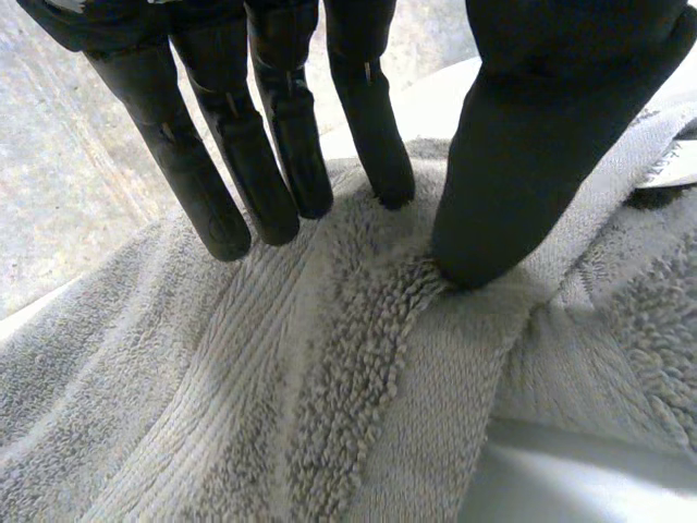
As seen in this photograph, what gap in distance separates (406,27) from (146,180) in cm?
55.5

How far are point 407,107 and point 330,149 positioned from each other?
0.16m

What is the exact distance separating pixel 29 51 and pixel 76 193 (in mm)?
169

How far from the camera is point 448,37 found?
2.836 feet

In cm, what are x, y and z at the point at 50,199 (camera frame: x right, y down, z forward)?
(-37.7, -8.2, 53.4)

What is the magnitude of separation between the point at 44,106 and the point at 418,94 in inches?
21.60

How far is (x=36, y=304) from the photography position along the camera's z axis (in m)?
0.53

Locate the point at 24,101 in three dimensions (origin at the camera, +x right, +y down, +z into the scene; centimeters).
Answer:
(-38.9, -19.5, 50.7)

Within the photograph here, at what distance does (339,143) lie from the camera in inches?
25.73

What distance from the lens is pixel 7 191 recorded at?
0.51 metres

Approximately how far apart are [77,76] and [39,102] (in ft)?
0.18

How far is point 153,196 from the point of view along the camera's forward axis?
600 mm

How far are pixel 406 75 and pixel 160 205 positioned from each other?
518mm

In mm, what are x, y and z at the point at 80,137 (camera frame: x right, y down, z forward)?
(-345, -163, 542)

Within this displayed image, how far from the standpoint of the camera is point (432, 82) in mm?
767

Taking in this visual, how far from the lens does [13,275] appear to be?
0.52 meters

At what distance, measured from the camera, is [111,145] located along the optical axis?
1.848 feet

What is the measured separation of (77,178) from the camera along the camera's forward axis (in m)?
0.55
